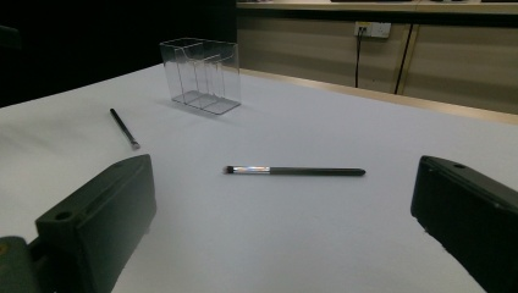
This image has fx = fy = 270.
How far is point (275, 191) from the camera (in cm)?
26.9
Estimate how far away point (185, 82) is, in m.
0.44
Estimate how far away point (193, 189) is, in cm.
27.5
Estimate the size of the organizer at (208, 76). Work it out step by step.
Real size ≈ 12.6 cm
Opposite edges: (198, 39), (203, 110)
Size in the image = sqrt((203 - 198)^2 + (110 - 39)^2) = 71 px
